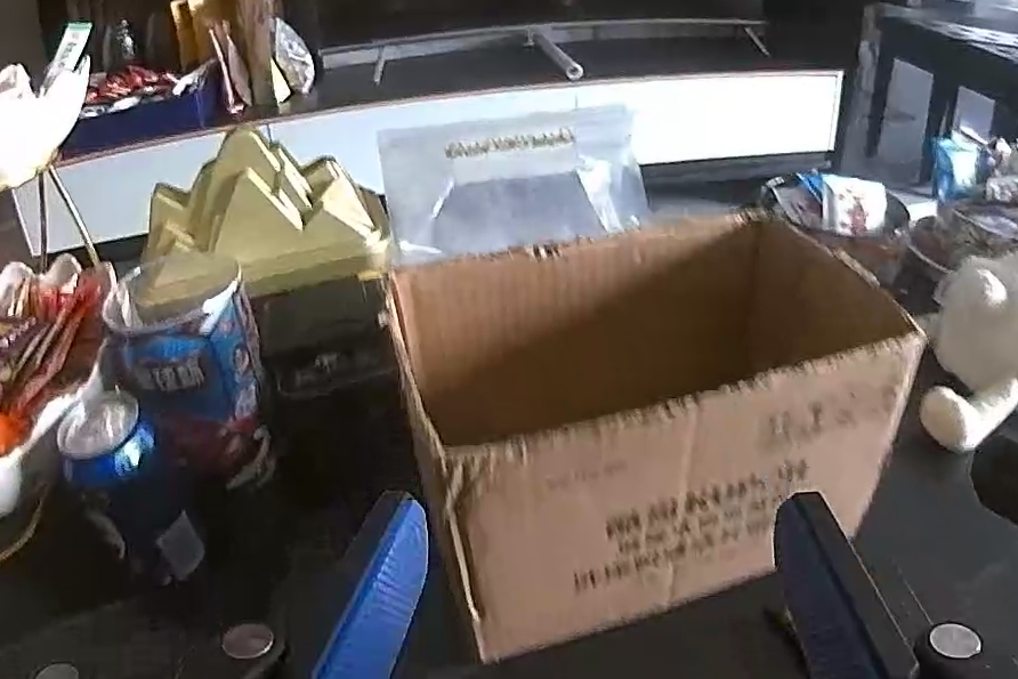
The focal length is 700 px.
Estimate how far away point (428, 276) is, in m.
0.36
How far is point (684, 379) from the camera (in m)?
0.47
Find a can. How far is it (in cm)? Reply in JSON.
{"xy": [129, 490], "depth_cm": 30.2}
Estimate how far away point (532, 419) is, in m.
0.43
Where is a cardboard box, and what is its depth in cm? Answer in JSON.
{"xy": [560, 506], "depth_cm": 27.7}
